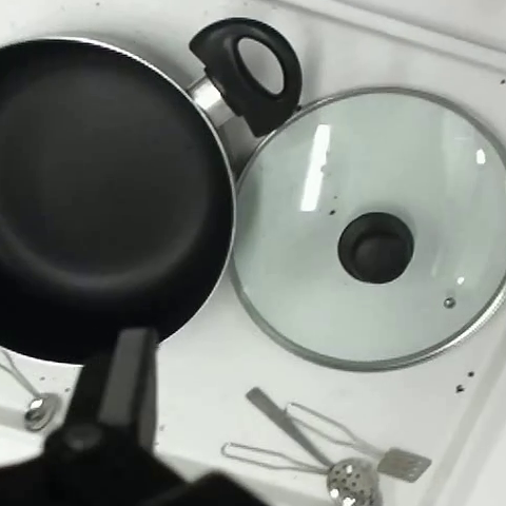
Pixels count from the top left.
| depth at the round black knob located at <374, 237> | 62.3 cm |
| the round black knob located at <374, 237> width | 6.1 cm |
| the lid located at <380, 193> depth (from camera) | 64.6 cm |
